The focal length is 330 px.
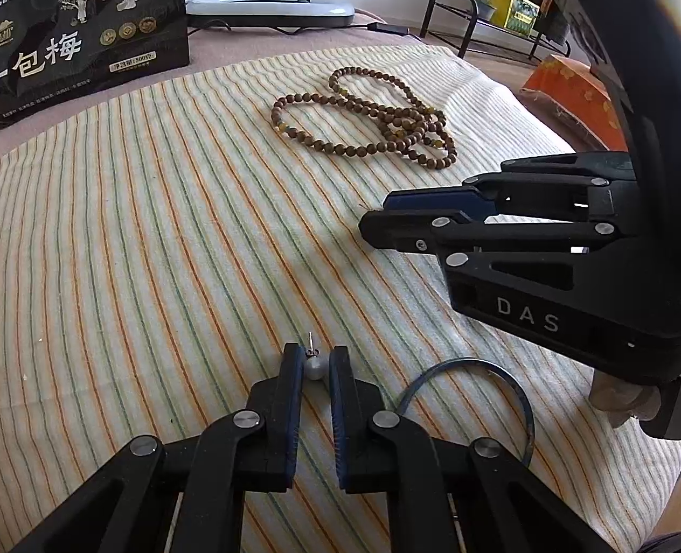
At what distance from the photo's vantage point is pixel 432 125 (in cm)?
21.2

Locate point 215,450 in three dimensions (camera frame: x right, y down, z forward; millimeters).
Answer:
(-27, 40, 64)

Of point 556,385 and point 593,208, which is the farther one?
point 556,385

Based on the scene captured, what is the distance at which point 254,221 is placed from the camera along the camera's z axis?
0.152 metres

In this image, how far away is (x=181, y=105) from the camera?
0.197 metres

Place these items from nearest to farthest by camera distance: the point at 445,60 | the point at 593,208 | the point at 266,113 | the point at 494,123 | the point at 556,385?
the point at 593,208
the point at 556,385
the point at 266,113
the point at 494,123
the point at 445,60

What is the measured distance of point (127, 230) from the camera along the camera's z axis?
13.6 centimetres

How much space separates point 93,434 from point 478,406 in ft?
0.501

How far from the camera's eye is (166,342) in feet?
0.373

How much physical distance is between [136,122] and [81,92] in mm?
121

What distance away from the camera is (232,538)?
44 millimetres

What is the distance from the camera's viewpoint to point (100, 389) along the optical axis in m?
0.097

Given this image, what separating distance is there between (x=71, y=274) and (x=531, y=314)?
7.05 inches

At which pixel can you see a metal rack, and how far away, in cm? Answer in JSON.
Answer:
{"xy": [470, 29], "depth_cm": 126.4}

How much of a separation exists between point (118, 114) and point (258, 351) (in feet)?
0.681

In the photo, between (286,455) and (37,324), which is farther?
(37,324)

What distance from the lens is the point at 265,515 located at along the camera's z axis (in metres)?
0.089

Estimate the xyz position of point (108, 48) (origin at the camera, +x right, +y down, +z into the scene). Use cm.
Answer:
(-20.3, -20.7, 19.0)

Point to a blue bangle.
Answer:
(473, 389)
